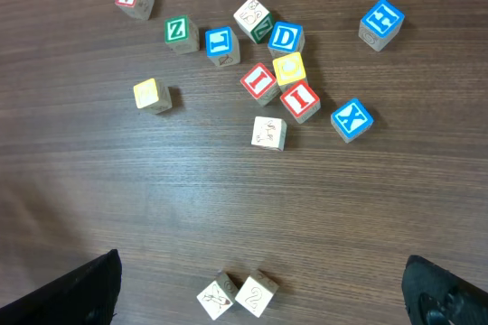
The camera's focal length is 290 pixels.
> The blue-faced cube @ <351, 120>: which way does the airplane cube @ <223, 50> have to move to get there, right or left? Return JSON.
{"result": "right"}
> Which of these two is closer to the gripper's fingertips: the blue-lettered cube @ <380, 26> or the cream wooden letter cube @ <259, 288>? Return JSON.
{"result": "cream wooden letter cube"}
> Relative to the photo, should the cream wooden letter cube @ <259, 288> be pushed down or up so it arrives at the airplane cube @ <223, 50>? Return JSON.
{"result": "up"}
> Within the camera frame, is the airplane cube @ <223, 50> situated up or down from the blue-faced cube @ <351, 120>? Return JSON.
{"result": "up"}
